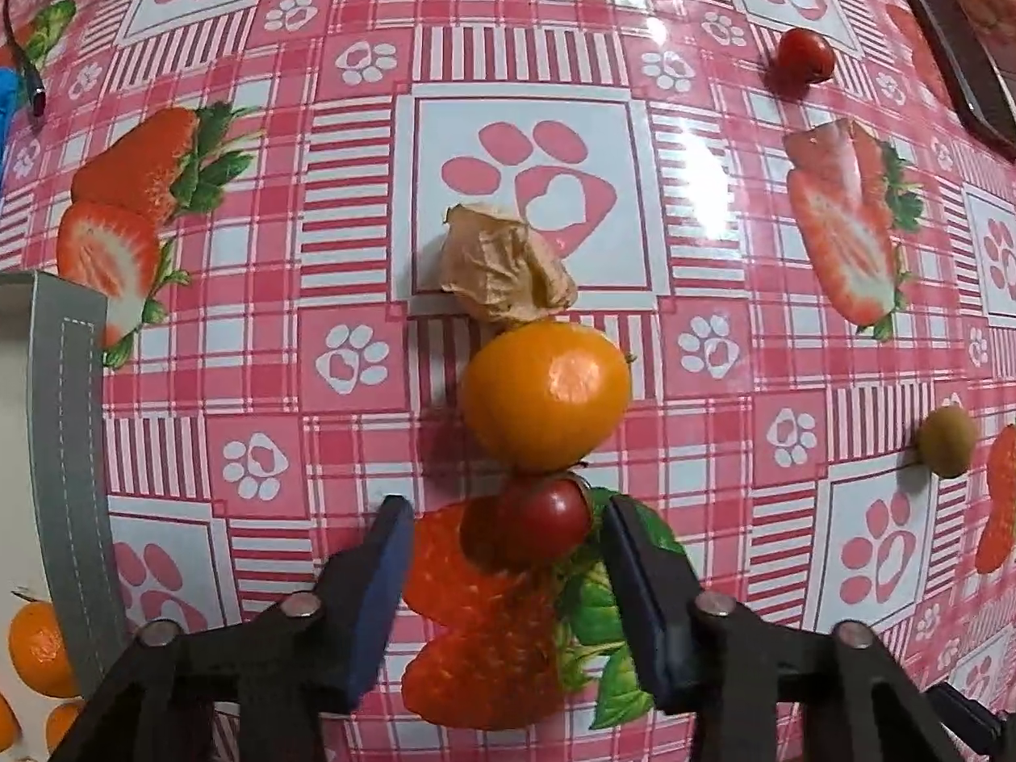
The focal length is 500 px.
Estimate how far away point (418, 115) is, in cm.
12.7
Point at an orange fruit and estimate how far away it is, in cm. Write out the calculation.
Position in the image: (547, 389)
Edges: (481, 444), (609, 340)
Apparent size = √((609 − 481)² + (444 − 340)²) = 165 px
True size ≈ 3.5 cm
Depth = focal length × true size / apparent size = 500 × 3.5 / 165 = 10.6 cm
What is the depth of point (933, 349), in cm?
14.2
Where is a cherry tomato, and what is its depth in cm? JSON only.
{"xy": [807, 61], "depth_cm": 12.4}
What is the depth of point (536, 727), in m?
0.124
